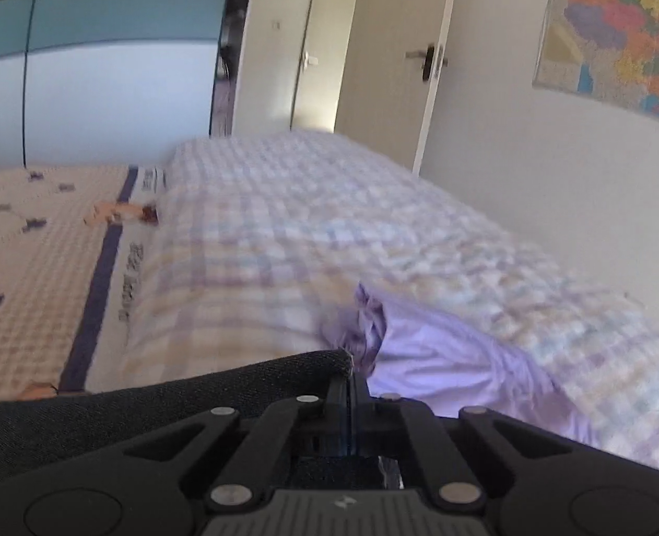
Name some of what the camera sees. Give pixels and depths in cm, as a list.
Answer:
- checked quilt [351, 246]: 48.8 cm

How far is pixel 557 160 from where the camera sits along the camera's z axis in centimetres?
120.7

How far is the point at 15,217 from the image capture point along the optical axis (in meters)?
0.662

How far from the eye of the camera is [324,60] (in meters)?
3.230

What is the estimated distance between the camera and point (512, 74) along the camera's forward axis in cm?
132.4

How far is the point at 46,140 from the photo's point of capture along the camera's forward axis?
1265 mm

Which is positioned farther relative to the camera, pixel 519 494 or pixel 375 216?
pixel 375 216

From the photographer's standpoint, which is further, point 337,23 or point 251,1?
point 337,23

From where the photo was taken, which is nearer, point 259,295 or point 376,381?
point 376,381

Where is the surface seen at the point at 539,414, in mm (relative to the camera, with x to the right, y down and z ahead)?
(147, 102, 230)

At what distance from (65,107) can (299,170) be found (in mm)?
1195

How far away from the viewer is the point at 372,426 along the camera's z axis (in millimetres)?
91

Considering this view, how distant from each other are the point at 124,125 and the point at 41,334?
1326 mm

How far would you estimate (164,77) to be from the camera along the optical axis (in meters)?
1.373

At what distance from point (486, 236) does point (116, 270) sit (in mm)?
584

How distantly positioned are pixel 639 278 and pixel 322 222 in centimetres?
108.5

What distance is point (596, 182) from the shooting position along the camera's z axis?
3.511 ft

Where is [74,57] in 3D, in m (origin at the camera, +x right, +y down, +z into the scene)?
(-1.051, -0.873, 1.163)
